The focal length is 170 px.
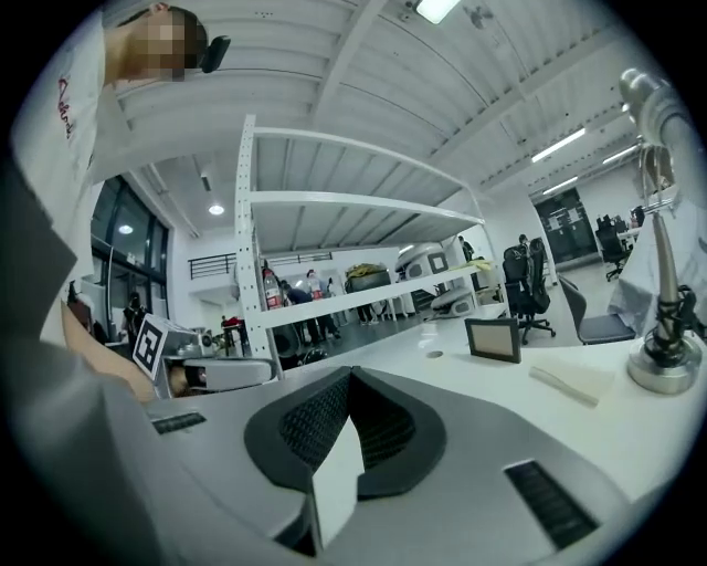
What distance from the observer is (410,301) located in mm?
3868

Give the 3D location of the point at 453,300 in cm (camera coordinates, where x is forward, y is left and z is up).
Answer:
(134.0, -88.3, -15.6)

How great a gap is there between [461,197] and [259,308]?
4401 millimetres

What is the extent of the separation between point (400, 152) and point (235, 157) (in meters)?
3.664

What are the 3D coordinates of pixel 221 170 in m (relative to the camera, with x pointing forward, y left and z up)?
(3.055, 3.292, 2.792)

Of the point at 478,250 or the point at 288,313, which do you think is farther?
the point at 478,250

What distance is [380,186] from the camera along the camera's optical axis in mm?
1241

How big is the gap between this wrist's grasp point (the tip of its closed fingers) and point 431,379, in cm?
37.8

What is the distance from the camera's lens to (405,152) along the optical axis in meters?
2.039

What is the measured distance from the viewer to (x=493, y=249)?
131.9 cm

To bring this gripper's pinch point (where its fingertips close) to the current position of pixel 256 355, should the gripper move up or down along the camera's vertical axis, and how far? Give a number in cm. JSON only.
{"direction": "down", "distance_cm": 15.1}

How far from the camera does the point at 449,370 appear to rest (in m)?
0.372

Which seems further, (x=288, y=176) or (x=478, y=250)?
(x=478, y=250)

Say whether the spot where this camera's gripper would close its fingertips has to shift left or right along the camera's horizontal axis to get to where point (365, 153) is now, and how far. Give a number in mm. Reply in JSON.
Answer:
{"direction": "right", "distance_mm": 79}

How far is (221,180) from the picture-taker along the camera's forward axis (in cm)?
334.8

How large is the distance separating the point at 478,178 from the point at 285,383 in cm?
453.0

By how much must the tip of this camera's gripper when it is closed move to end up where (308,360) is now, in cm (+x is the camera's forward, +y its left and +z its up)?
(99.9, 31.1, -50.7)

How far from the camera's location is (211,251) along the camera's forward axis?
199.54 inches

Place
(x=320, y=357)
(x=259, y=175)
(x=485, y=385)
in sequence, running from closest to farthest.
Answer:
(x=485, y=385) < (x=259, y=175) < (x=320, y=357)

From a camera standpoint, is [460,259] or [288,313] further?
[460,259]

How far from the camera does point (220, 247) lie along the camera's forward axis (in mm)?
5227

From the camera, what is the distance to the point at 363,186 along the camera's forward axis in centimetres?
120.5

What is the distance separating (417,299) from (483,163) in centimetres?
328.7

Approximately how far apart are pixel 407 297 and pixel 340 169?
3.440 m

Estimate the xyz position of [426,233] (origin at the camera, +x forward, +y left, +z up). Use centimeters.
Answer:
(139.1, -65.8, 43.5)

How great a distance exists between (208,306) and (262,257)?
608.9 cm

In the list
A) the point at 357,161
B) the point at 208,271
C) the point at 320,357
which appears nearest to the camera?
the point at 357,161
